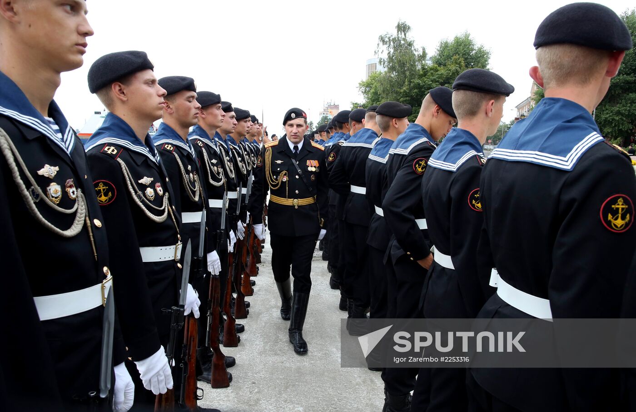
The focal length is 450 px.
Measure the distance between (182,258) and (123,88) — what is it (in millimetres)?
1074

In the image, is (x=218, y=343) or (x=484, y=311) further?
(x=218, y=343)

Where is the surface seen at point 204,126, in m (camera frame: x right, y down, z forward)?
(-1.21, -0.85, 4.80)

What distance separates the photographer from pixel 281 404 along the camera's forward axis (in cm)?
339

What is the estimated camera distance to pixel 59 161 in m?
1.48

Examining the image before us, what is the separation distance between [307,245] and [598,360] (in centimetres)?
343

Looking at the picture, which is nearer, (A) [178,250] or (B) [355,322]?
(A) [178,250]

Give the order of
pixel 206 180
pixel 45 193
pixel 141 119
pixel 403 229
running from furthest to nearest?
pixel 206 180
pixel 403 229
pixel 141 119
pixel 45 193

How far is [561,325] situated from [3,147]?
5.61ft

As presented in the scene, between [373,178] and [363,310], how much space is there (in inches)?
61.0

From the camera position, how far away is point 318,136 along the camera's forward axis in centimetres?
1756

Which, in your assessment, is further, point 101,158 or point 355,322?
point 355,322

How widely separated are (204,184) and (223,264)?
3.39 ft

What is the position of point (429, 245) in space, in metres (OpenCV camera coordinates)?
(0.81, 0.28, 3.24)

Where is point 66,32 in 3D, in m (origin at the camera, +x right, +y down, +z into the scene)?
(-0.82, -0.57, 1.47)

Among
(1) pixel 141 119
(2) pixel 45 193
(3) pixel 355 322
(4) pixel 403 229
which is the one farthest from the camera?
(3) pixel 355 322

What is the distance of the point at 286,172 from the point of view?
4.89 meters

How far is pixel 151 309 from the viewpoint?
208 centimetres

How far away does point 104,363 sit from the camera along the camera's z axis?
1568mm

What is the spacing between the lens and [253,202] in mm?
5387

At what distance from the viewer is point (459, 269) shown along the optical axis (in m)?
2.28

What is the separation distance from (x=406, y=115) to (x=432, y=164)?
2.01 m

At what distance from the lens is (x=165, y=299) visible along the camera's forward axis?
252 centimetres
